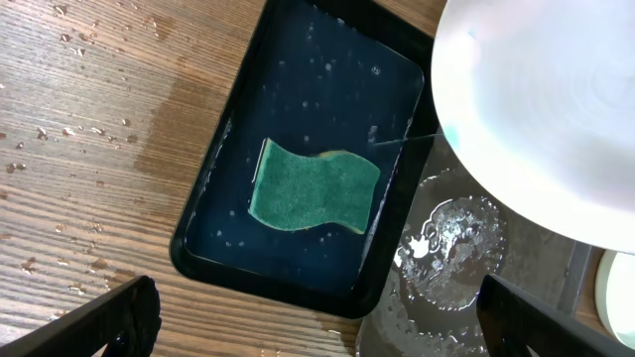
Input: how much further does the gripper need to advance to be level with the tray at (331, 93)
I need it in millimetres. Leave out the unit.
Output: 244
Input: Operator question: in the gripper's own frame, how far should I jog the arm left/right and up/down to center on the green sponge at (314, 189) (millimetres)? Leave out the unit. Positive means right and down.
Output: [-3, 58]
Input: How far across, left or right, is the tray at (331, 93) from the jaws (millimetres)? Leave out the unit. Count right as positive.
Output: 13
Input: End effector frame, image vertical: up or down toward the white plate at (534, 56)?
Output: up
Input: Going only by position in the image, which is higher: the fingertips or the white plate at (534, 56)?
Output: The white plate at (534, 56).
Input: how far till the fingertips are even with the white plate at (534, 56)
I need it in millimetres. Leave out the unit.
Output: 117
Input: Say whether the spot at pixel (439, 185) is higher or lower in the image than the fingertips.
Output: Higher.
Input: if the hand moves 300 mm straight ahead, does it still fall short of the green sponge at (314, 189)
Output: No.
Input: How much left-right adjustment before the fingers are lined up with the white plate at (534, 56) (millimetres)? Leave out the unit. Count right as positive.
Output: 119
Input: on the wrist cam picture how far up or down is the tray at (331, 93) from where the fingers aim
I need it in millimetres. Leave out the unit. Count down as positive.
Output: -10
